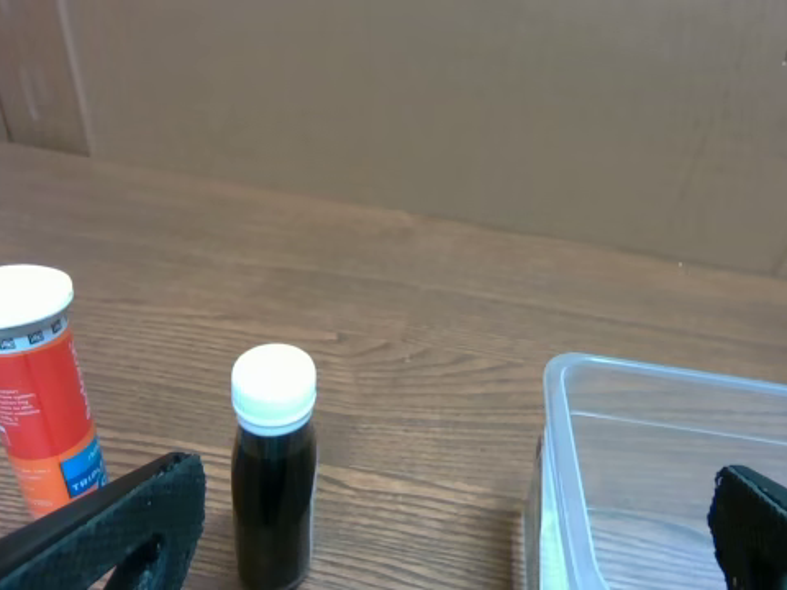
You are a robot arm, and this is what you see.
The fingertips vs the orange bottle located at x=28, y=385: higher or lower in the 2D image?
In the 2D image, the fingertips appear lower than the orange bottle located at x=28, y=385.

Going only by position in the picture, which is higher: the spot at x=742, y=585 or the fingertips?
In the picture, the fingertips appear higher than the spot at x=742, y=585.

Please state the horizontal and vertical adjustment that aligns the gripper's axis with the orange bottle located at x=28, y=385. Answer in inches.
Go 5.4 inches left and 1.1 inches down.

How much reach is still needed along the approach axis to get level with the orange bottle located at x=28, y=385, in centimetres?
The orange bottle located at x=28, y=385 is 6.8 centimetres ahead.

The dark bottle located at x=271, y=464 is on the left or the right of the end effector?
Left for the dark bottle located at x=271, y=464.

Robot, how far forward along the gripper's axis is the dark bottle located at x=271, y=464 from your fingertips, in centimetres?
Approx. 7.3 centimetres.

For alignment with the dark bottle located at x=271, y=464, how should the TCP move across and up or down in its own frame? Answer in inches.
Shift 2.6 inches left and 2.5 inches down.

